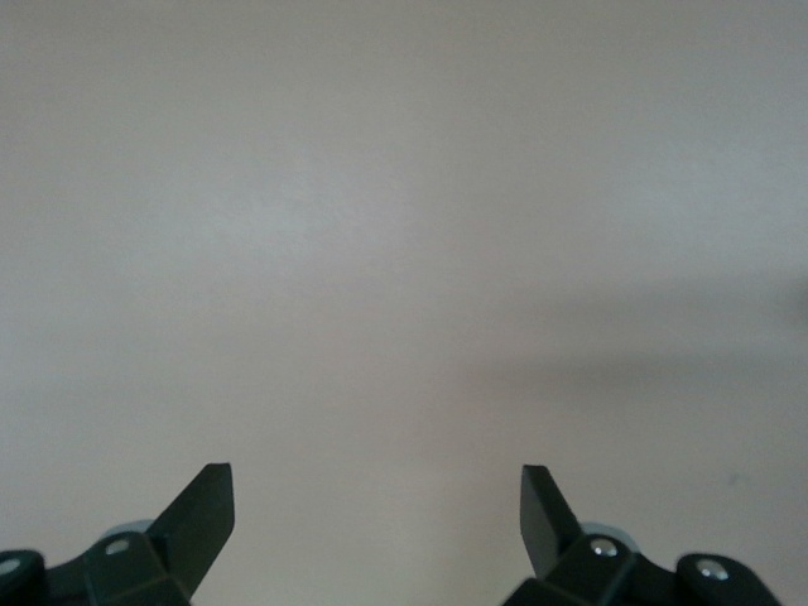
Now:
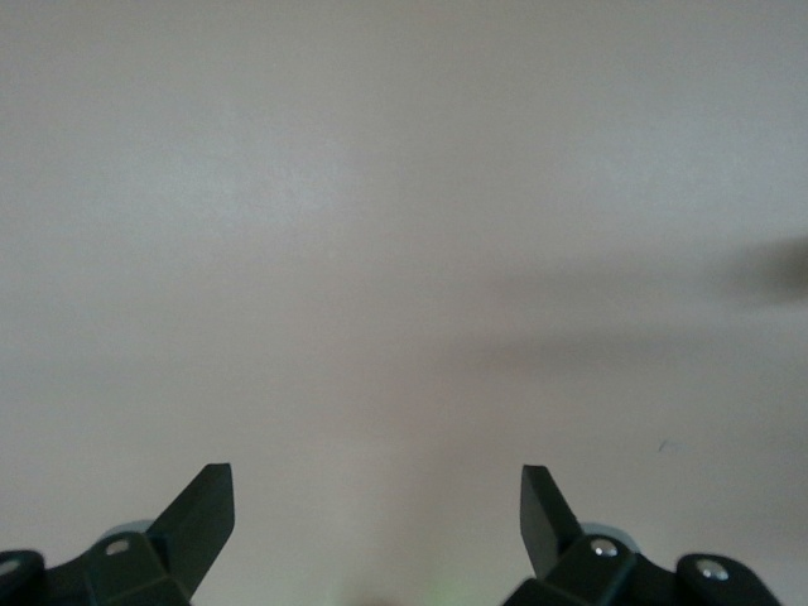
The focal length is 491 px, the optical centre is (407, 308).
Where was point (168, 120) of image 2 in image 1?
[249, 168]
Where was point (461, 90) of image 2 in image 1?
[520, 131]
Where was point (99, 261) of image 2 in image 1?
[183, 297]
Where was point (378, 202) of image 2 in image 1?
[441, 238]
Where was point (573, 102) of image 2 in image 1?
[630, 139]
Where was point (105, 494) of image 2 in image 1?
hidden
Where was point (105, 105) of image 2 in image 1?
[194, 156]
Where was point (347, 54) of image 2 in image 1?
[413, 103]
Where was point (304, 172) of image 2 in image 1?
[372, 211]
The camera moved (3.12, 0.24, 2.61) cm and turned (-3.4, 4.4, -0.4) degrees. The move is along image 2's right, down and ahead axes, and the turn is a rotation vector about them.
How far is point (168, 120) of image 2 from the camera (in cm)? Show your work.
Match in image 1: (249, 168)
Lens distortion: small
With the camera's turn undone = (249, 168) rotated by (3.4, -4.4, 0.4) degrees = (204, 130)
Shift in x = 204 - 168 = 36 px
Pixels from centre = 204 - 407 = -203 px
Depth = (focal length * move right - pixels from centre * move ahead) / shift = (491 * 3.12 - (-203) * 2.61) / 36 = (1531.92 - (-529.83)) / 36 = 2061.75 / 36 = 57.3 cm
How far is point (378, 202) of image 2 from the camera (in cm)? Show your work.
Match in image 1: (441, 238)
Lens distortion: small
With the camera's turn undone = (441, 238) rotated by (3.4, -4.4, 0.4) degrees = (404, 208)
Shift in x = 404 - 378 = 26 px
Pixels from centre = 404 - 407 = -3 px
Depth = (focal length * move right - pixels from centre * move ahead) / shift = (491 * 3.12 - (-3) * 2.61) / 26 = (1531.92 - (-7.83)) / 26 = 1539.75 / 26 = 59.2 cm
